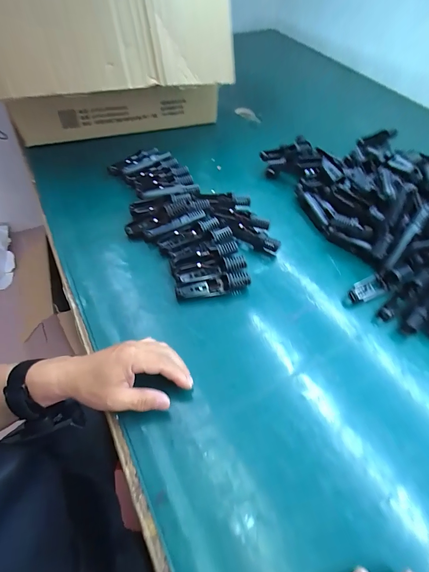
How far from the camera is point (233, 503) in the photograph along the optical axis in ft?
1.014

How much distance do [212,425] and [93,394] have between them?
0.149 metres

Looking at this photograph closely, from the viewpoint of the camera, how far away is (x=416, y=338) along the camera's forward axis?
44.8cm

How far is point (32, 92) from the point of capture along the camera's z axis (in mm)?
494

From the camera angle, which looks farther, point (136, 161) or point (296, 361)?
point (136, 161)

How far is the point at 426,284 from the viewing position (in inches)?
18.83

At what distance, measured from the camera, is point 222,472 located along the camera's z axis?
32.7 centimetres

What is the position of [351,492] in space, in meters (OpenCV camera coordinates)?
(0.152, 0.229, 0.316)

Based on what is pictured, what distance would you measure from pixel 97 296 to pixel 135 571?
1.423 ft

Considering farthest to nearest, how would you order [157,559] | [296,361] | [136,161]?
[136,161], [296,361], [157,559]

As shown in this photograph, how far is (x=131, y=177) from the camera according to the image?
0.614 m

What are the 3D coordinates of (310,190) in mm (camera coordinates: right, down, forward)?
(206, -205, 609)

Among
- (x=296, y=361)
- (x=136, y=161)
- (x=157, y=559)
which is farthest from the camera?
(x=136, y=161)

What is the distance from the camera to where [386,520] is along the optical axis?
0.305 m

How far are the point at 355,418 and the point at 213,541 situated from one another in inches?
8.79

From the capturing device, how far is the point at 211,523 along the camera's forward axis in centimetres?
30.0

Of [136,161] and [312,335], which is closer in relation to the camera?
[312,335]

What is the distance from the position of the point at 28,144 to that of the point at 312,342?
2.682 feet

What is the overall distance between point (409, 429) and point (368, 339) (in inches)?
5.04

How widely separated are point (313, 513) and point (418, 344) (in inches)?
11.67

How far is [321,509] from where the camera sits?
30.2 centimetres

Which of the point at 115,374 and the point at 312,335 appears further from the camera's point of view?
the point at 312,335

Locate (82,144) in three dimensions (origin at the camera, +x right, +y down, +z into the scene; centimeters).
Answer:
(-33.3, -35.7, 71.8)
